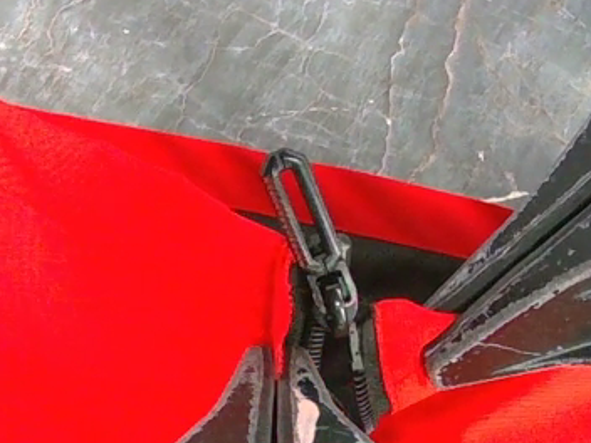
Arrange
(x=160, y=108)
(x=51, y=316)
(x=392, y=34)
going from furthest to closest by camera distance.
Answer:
(x=392, y=34)
(x=160, y=108)
(x=51, y=316)

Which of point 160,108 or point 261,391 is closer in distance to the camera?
point 261,391

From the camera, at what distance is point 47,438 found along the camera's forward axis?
0.236 m

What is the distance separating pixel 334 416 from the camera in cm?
10.3

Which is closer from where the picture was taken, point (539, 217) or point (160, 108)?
point (539, 217)

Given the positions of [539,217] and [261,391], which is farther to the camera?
[539,217]

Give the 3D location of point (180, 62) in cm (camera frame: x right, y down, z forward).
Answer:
(-4.2, -5.8, 27.0)

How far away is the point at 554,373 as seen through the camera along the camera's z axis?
23.5cm

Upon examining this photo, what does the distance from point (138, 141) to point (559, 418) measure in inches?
6.83

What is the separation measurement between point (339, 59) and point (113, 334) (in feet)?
0.435

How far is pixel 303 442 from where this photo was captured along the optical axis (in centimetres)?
9.3

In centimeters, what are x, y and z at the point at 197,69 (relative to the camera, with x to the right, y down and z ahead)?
(-3.6, -5.5, 27.1)

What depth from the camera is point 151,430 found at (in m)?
0.241

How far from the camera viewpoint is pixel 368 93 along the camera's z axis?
0.925 ft

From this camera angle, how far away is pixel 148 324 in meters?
0.247

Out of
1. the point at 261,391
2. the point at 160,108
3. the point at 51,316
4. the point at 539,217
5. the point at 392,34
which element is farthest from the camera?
the point at 392,34

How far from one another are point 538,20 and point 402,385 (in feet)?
0.658

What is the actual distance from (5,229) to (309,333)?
14.7 cm

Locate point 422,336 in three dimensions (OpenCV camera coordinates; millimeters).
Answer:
(26, 24, 151)

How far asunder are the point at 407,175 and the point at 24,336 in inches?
5.92

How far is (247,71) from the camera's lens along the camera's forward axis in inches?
10.80

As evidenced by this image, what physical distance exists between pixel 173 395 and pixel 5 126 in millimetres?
108

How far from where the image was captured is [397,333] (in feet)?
0.489
